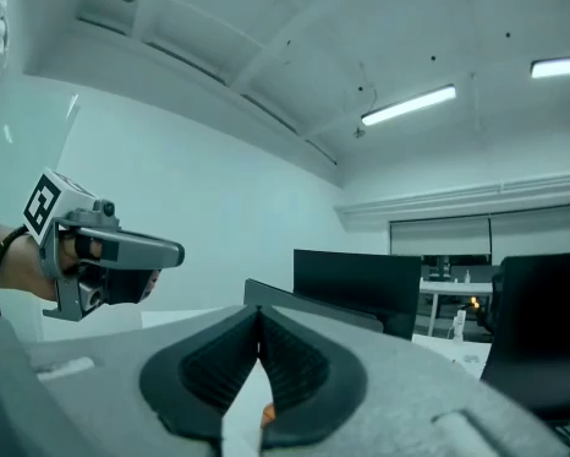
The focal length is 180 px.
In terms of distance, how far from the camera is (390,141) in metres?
3.177

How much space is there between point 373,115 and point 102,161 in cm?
299.4

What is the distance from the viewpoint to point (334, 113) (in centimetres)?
275.7

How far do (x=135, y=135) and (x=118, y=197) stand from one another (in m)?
0.633

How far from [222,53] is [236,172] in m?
1.662

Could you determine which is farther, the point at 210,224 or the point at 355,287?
the point at 210,224

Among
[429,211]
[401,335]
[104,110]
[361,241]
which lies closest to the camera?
[401,335]

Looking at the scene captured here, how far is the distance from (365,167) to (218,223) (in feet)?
10.311

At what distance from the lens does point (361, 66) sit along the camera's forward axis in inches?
71.92

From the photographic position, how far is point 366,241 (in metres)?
3.607

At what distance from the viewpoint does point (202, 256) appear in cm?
173.8

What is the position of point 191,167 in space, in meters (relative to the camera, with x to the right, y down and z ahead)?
(-0.960, -0.629, 1.686)

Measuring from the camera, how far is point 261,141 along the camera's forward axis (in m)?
2.471

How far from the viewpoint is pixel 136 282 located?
18.1 centimetres

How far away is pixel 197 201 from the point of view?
1.726m

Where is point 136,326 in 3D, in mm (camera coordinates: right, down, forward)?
(-1273, 902, 1231)

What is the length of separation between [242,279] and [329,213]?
6.993 feet

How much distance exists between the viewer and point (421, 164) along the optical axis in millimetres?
2767

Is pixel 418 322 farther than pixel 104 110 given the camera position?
Yes

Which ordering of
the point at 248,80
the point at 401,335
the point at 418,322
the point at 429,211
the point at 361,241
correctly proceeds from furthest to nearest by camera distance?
the point at 361,241
the point at 429,211
the point at 418,322
the point at 248,80
the point at 401,335

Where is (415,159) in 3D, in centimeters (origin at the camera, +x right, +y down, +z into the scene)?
(233.6, -115.6, 284.3)

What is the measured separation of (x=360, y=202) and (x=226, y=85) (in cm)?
291.6
